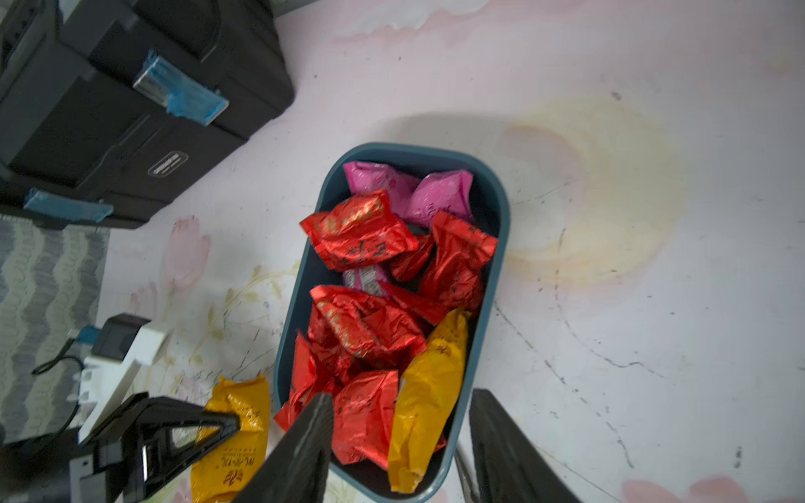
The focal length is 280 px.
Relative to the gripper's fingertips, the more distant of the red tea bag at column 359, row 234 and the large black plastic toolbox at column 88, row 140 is the large black plastic toolbox.
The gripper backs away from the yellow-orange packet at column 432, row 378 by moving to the left.
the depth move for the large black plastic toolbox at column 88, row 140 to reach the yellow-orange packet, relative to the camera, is closer
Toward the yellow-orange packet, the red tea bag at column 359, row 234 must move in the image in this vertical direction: down.
